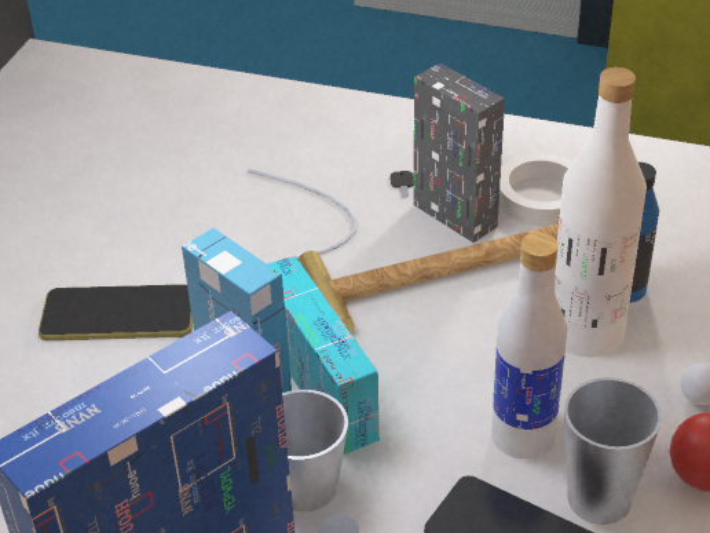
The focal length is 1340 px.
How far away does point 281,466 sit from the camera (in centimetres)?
102.1

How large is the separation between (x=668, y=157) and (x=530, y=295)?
52.4 centimetres

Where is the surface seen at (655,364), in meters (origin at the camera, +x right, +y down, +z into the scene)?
(0.295, 0.096, 1.296)

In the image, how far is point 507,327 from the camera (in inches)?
44.38

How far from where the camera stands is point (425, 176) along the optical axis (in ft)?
4.75

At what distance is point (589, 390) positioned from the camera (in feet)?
3.71

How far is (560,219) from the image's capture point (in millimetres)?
1236

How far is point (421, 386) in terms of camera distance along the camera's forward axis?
1283 mm

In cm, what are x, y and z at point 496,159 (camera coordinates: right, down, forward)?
(14.7, -11.2, 139.1)

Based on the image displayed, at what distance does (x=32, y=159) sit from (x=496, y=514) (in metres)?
0.73

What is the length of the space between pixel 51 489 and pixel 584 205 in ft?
1.81

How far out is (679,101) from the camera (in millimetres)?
2390

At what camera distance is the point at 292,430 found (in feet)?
3.90

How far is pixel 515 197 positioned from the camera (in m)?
1.46

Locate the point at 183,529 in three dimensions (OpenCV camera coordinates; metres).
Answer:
(-0.125, 0.192, 0.979)
